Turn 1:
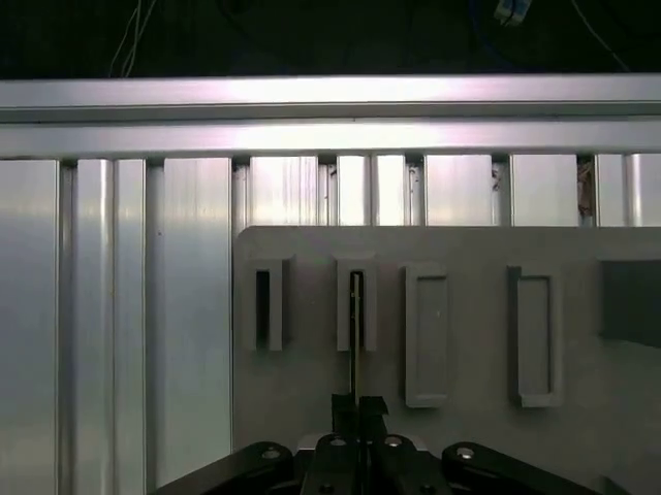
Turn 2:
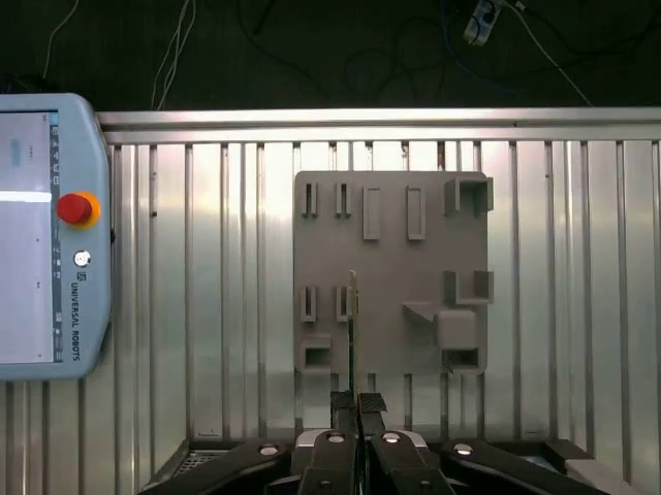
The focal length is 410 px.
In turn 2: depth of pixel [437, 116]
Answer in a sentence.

Its depth is about 45.1cm.

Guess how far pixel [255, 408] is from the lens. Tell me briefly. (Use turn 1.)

About 17.8cm.

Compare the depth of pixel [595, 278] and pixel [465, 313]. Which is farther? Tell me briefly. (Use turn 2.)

Pixel [595, 278], by depth.

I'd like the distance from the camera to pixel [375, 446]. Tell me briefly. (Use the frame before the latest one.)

11.2cm, roughly.

